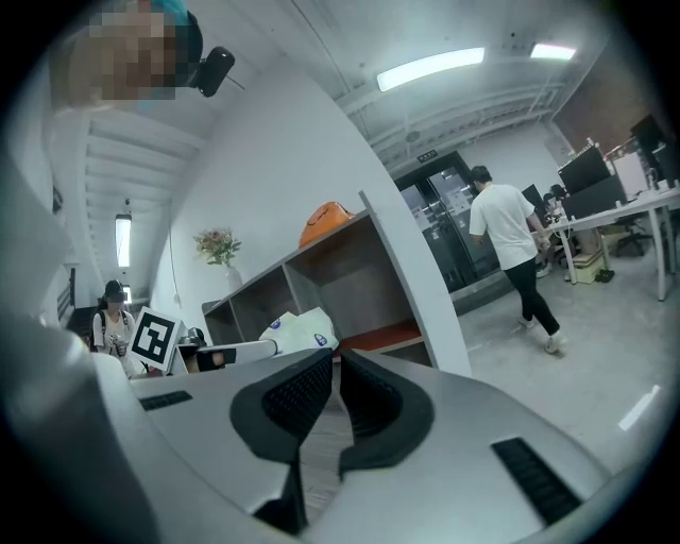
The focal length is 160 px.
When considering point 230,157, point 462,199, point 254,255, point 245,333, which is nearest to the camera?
point 245,333

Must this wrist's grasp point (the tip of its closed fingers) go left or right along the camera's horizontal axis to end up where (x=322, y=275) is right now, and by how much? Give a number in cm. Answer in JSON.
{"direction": "left", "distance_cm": 4.6}

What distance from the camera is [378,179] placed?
1.414 ft

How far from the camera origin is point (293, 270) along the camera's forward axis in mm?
433

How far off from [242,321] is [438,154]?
10.726 feet

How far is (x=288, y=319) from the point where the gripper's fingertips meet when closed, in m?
0.153

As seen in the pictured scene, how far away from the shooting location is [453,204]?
2507mm

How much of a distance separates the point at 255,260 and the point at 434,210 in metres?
3.087

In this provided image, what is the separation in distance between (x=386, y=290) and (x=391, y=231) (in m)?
0.165

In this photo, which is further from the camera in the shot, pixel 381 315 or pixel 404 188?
pixel 404 188

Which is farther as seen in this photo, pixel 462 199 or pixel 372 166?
pixel 462 199

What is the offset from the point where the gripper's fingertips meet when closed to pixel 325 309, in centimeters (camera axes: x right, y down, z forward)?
(-3.5, 7.4, 38.9)

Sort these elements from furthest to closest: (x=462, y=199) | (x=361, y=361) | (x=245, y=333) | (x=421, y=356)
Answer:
1. (x=462, y=199)
2. (x=245, y=333)
3. (x=421, y=356)
4. (x=361, y=361)

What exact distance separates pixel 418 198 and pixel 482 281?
1.926 m

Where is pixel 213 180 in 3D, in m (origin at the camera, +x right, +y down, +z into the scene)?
(-0.848, -0.604, 0.834)

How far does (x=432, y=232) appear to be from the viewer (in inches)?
104.68

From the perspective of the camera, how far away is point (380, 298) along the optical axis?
0.442 meters

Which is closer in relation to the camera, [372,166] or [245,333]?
[372,166]

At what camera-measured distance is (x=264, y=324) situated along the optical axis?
1.994 feet

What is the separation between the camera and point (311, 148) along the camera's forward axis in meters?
0.519

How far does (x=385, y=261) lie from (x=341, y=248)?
0.134 metres

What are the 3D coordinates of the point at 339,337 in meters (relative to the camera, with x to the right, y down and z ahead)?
(0.002, 0.217, 0.491)

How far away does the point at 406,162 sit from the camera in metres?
2.425

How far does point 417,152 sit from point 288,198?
118.59 inches

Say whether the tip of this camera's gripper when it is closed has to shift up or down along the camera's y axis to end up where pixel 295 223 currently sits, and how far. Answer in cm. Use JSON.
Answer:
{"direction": "up", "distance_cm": 21.7}

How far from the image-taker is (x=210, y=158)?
2.888ft

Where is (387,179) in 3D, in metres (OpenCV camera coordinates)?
(0.141, -0.264, 0.422)
